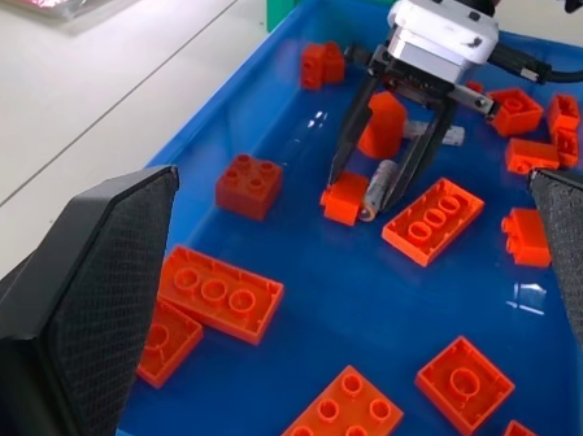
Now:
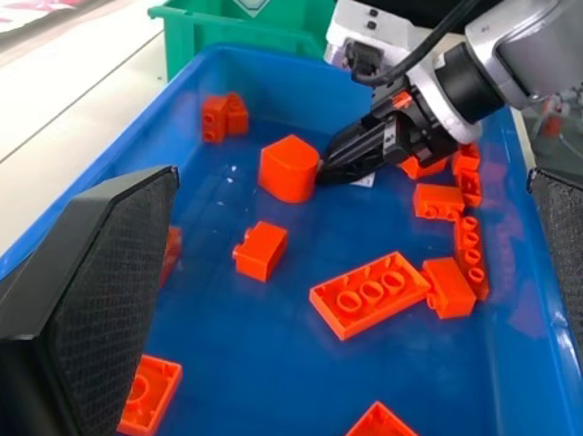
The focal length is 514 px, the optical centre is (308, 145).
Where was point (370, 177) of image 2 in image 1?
[459, 131]
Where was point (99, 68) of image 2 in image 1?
[202, 14]
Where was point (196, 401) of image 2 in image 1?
[297, 317]
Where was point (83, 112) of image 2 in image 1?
[190, 55]
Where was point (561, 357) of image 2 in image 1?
out of view
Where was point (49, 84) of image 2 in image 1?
[158, 28]
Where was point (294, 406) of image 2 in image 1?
[383, 331]
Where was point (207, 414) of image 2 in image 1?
[306, 329]
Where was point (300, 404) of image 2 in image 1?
[389, 330]
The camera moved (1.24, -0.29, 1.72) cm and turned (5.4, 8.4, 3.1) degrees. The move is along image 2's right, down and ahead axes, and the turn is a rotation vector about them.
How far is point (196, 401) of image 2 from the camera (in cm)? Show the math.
In image 1: (297, 317)
Lens distortion: small
Without the rotation = (297, 317) rotated by (-5.4, -8.4, -3.1) degrees = (230, 378)
Shift in x = 230 - 196 = 34 px
Pixels from centre = 230 - 308 = -78 px
Depth = (focal length * move right - pixels from centre * move ahead) / shift = (514 * 1.24 - (-78) * 1.72) / 34 = (637.36 - (-134.16)) / 34 = 771.52 / 34 = 22.7 cm
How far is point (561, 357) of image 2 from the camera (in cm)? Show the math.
In image 1: out of view, so can't triangulate
Depth ≈ 19.1 cm
